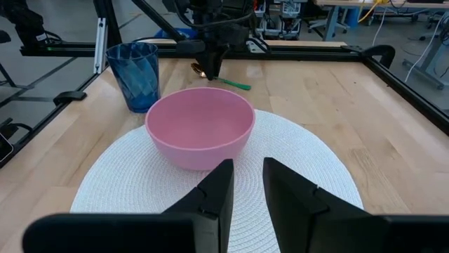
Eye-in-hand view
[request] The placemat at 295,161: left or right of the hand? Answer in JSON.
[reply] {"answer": "right"}
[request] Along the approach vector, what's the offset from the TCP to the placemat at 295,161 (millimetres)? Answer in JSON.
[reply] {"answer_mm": 207}
